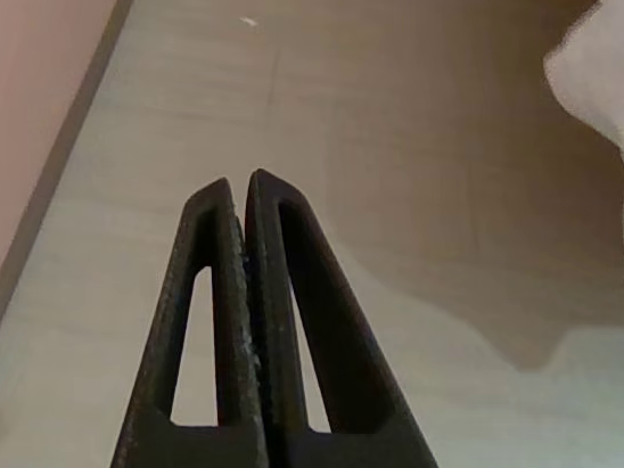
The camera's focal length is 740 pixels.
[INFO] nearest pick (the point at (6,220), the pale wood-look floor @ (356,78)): The point at (6,220)
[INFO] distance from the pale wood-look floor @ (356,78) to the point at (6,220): 24.7 inches
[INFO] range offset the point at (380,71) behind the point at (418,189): 6.6 inches
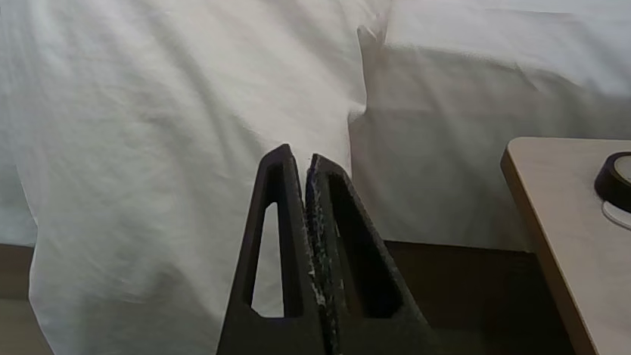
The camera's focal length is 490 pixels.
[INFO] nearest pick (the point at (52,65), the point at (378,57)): The point at (52,65)
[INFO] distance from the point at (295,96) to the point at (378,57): 4.7 inches
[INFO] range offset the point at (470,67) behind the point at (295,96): 3.3 inches
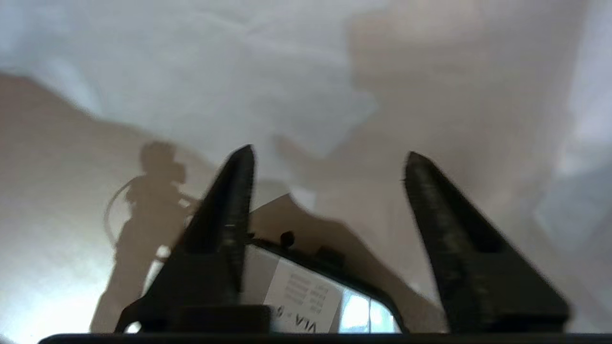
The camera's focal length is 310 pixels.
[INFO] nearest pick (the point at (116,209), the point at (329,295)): The point at (329,295)
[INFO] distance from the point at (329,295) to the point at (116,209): 26.7 inches
